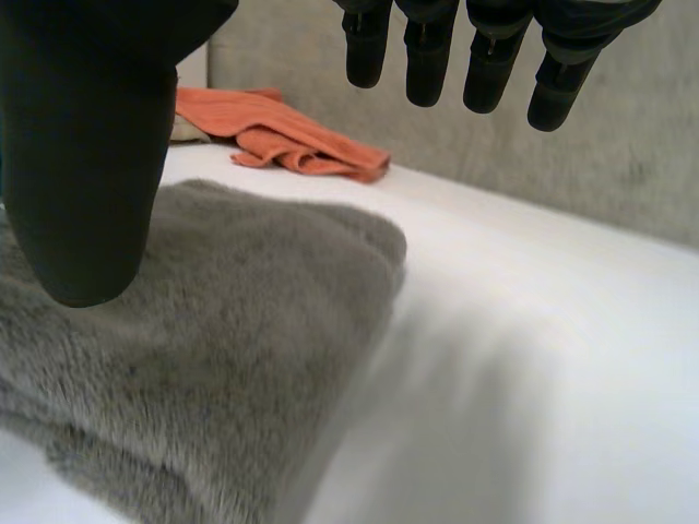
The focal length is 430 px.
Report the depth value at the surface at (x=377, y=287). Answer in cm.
Around 22.7 centimetres
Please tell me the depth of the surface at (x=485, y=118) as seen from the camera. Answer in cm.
Around 61.8 centimetres
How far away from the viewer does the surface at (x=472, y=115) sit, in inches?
Around 24.8 inches
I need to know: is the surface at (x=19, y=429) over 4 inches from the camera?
Yes
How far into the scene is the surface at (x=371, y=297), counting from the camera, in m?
Around 0.221 metres
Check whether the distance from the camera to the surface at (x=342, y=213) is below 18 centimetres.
No
